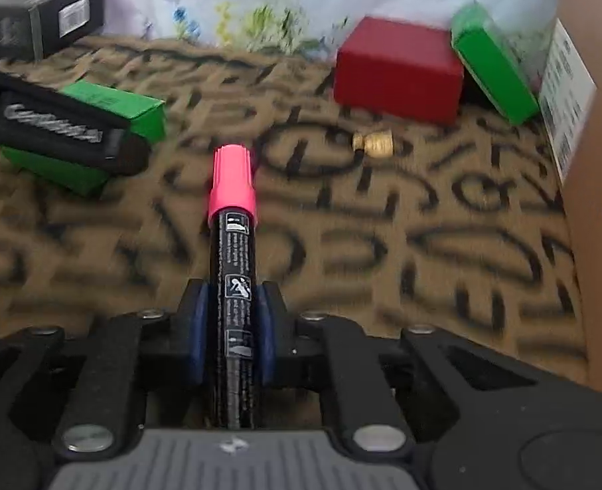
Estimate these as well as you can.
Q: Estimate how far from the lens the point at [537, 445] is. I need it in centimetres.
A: 5.7
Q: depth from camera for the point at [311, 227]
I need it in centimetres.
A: 20.1
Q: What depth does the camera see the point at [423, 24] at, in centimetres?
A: 29.8
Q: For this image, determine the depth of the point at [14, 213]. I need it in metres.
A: 0.197
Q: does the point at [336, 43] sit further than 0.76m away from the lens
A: No
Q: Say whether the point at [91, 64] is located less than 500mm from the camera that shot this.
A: Yes
